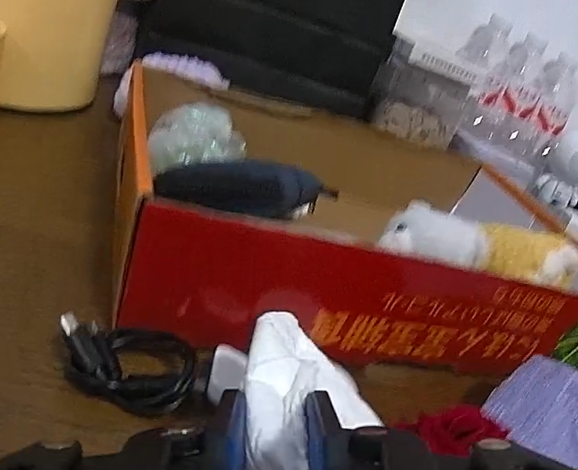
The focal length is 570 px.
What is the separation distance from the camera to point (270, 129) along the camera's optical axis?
441 mm

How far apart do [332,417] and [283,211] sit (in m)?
0.206

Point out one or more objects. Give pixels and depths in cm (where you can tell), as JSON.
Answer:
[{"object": "crumpled white tissue pack", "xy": [294, 405], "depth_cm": 13.6}, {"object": "red cardboard box", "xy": [244, 286], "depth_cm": 23.5}, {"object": "black cable", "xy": [130, 366]}]

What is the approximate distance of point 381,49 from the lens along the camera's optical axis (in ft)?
1.946

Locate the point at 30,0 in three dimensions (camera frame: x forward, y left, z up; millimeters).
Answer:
(384, 200, 187)

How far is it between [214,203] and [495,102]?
1.772 feet

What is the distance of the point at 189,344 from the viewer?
0.233 m

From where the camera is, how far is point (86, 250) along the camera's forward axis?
29.0 centimetres

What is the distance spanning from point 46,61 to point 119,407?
32.2 centimetres

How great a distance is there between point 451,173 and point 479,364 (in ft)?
0.784

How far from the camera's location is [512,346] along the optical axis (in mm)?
304

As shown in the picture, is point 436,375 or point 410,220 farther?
point 410,220

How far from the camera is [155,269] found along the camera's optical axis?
0.221 m

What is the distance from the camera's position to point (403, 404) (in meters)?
0.267

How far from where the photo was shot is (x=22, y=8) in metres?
0.384

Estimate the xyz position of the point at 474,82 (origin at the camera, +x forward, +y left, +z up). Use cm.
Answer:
(58.5, -20.4, 16.9)

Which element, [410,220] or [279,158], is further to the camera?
[279,158]

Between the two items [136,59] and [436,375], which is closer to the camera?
[436,375]
